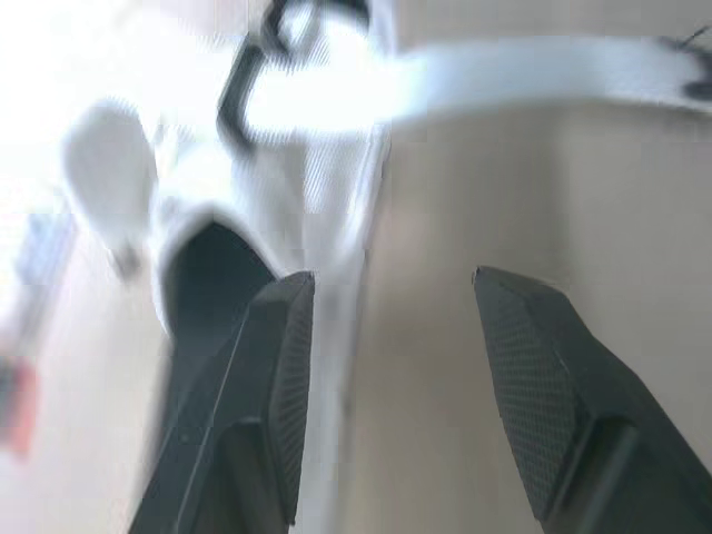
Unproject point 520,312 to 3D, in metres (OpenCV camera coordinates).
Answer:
(0.029, 0.008, 0.078)

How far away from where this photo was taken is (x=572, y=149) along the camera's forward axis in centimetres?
12.0

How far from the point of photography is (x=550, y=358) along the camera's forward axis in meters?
0.065

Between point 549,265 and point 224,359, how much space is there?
83 millimetres

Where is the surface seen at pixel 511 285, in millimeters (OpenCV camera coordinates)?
(32, 4, 93)

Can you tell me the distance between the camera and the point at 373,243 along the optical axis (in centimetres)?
15.1

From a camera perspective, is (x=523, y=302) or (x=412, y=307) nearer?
(x=523, y=302)

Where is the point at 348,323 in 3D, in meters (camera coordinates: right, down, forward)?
(-0.003, 0.019, 0.144)

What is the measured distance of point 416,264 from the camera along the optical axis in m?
0.141

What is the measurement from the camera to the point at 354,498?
118 millimetres

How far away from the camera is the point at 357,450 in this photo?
125 millimetres

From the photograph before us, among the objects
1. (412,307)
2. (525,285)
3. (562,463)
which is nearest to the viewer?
(562,463)

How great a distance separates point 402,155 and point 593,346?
104mm

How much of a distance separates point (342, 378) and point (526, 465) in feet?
0.232

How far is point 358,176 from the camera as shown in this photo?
156 mm

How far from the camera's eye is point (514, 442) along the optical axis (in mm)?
80

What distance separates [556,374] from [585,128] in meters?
0.085

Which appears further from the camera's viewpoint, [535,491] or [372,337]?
[372,337]

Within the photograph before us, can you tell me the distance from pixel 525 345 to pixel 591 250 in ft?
0.150

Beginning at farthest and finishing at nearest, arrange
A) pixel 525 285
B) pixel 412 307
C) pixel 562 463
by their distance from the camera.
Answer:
pixel 412 307, pixel 525 285, pixel 562 463

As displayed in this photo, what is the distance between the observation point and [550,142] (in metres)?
0.125
